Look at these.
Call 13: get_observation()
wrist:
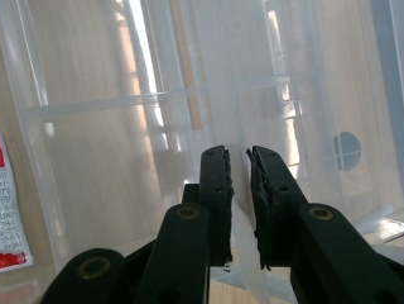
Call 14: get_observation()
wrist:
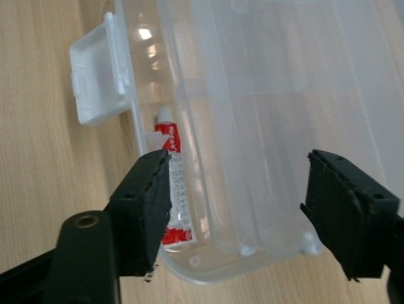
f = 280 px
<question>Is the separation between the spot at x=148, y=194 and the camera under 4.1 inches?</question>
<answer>yes</answer>
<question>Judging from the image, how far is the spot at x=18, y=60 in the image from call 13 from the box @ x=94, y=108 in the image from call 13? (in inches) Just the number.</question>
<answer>2.9</answer>
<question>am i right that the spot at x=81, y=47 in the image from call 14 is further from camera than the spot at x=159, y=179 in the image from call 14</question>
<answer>yes</answer>
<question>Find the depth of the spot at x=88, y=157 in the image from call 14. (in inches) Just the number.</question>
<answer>10.2</answer>
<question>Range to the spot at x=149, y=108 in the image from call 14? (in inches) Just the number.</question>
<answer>11.3</answer>
